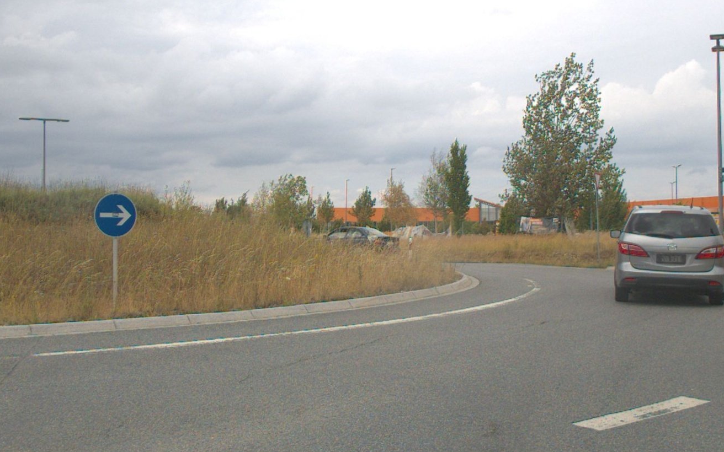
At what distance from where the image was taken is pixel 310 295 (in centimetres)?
1376

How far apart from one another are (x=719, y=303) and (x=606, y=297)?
1.90 m

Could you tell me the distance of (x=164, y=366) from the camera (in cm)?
835

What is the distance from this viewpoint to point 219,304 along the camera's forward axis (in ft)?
40.0

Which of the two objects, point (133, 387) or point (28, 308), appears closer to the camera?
point (133, 387)

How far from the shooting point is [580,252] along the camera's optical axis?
39264 millimetres

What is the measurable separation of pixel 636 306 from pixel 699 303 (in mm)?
1403

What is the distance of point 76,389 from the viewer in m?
7.27

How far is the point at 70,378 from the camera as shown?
7.71 meters

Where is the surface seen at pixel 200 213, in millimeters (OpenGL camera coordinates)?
(-3655, 278, -19961)

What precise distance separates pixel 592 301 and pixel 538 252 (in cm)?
2491

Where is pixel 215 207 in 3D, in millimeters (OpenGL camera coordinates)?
(-3664, 435, -22144)

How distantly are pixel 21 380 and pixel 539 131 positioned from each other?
47.9 metres

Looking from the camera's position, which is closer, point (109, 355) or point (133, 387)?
point (133, 387)

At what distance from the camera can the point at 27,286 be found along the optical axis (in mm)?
12722

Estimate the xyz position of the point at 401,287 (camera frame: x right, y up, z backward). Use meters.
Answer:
(0.69, -1.01, -15.55)

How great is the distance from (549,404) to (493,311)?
20.8 feet

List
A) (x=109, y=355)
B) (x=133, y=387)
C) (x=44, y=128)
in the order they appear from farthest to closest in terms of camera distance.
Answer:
(x=44, y=128)
(x=109, y=355)
(x=133, y=387)

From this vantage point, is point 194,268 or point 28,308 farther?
point 194,268

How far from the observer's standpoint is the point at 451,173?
5930 cm

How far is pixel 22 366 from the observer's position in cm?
827

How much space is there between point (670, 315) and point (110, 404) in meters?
9.89

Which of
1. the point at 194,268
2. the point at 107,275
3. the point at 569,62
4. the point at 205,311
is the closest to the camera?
the point at 205,311
